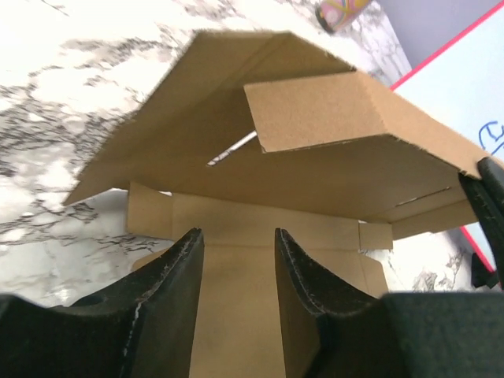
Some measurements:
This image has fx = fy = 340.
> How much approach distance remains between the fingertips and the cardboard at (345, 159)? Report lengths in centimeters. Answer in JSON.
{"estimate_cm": 5.0}
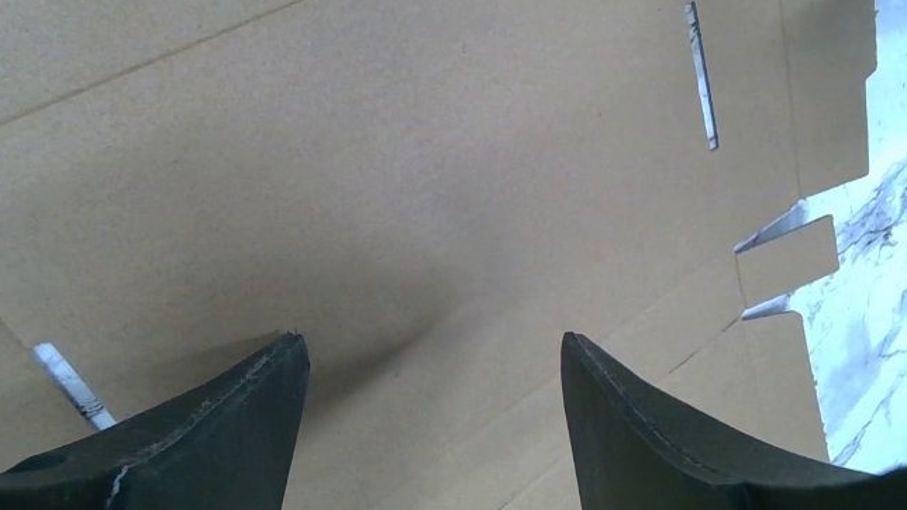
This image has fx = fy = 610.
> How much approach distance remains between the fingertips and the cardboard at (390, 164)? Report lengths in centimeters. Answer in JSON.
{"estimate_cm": 3.7}
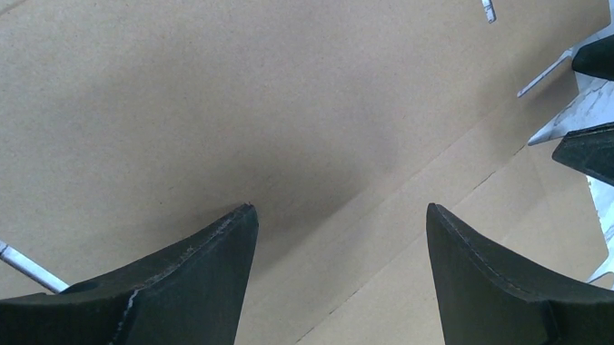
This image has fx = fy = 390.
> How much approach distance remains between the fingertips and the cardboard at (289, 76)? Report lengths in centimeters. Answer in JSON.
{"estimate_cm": 3.4}
